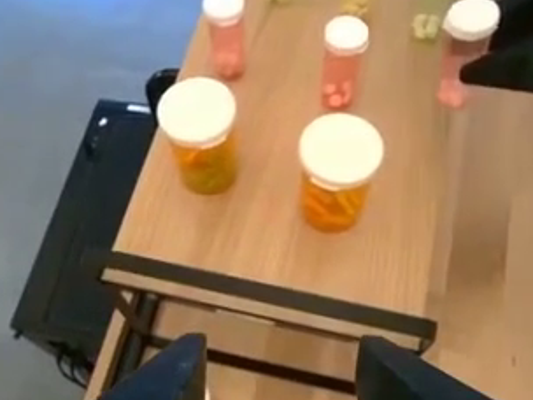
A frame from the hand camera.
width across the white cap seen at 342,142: 1.8 inches
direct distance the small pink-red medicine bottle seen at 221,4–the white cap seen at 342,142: 5.5 inches
